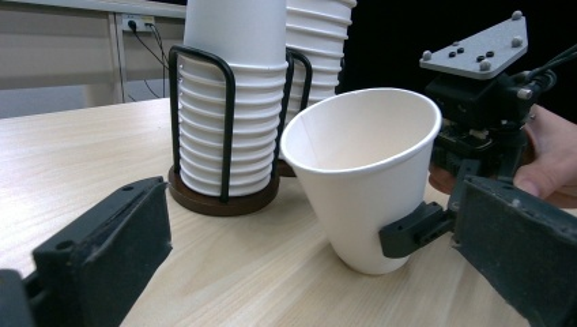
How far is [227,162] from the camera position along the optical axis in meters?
0.231

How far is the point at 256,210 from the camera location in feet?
0.864

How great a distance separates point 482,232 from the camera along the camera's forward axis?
0.078 metres

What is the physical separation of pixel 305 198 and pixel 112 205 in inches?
9.18

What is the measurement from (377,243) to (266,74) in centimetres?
14.0

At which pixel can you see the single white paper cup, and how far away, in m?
[361,175], 0.151 m

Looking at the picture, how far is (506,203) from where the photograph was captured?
0.070 m

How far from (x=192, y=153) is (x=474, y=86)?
203mm

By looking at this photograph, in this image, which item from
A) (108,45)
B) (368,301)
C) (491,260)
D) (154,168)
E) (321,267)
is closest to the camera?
(491,260)

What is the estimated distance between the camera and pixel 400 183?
0.159 metres

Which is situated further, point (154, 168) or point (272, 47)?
point (154, 168)

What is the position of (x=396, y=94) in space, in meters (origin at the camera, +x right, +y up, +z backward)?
(0.071, 0.046, -0.194)

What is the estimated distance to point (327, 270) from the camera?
216mm

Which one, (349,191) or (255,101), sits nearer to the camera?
(349,191)

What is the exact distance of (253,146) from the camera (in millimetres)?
238

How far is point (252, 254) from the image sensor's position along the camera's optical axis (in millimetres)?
219

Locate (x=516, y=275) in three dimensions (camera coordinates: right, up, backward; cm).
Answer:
(5.2, -2.6, -6.7)

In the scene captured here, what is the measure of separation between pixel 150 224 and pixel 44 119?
0.399m
